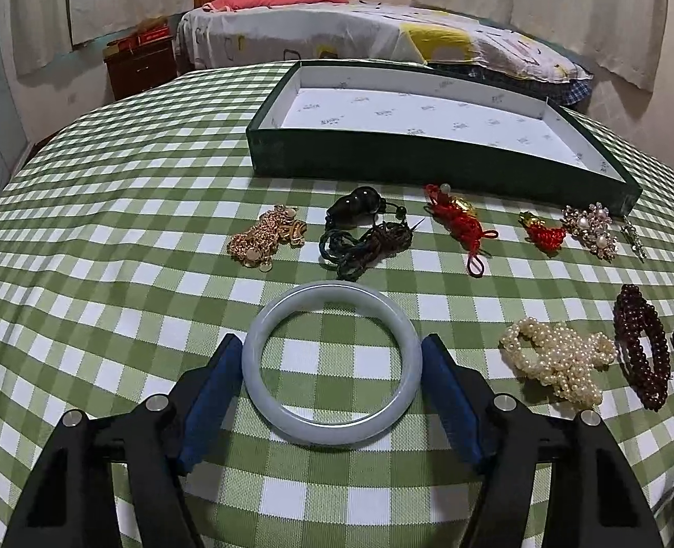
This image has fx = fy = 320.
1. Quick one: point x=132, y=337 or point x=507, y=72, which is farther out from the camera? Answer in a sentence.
My answer is point x=507, y=72.
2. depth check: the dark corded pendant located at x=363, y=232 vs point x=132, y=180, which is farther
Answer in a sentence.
Point x=132, y=180 sits farther back.
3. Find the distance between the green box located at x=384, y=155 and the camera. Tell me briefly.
Around 7.3 inches.
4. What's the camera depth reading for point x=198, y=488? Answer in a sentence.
I'd estimate 3.4 inches.
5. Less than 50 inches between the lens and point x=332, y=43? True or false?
true
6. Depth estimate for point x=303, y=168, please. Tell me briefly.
Depth: 7.8 inches.
